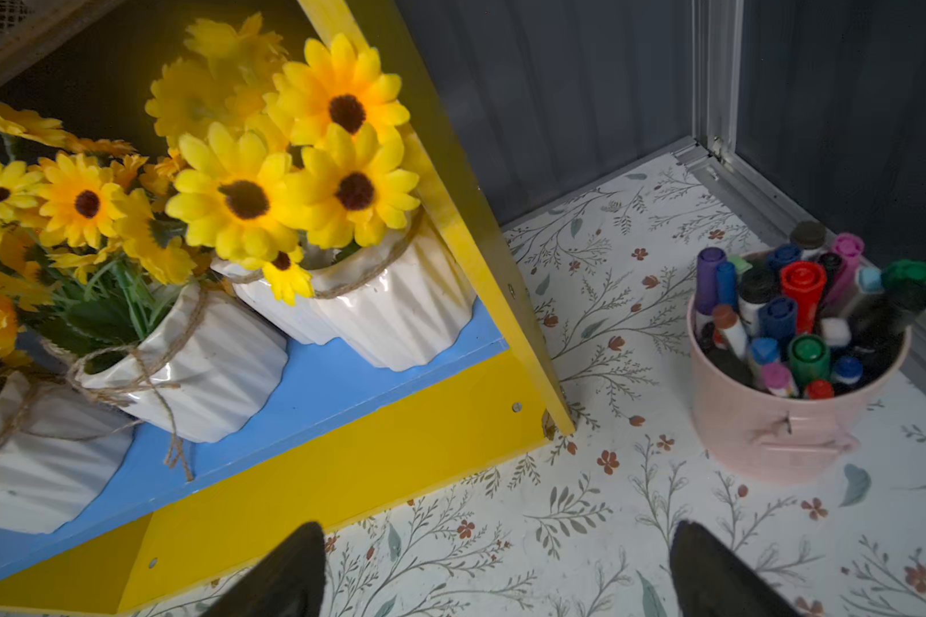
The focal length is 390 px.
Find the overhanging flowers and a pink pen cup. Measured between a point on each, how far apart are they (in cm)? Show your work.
Overhanging flowers: pixel (239, 196), depth ≈ 12.1 cm
Pink pen cup: pixel (795, 418), depth ≈ 18.7 cm
Difference in the image plane ≈ 23.8 cm
Depth difference = 18.7 - 12.1 = 6.6 cm
Distance = √(difference in the image plane² + depth difference²) = √(23.8² + 6.6²) = 24.7 cm
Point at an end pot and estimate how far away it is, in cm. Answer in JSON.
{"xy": [390, 310], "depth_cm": 20.6}
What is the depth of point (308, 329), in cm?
28.0
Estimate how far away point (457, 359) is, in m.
0.238
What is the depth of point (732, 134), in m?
0.491
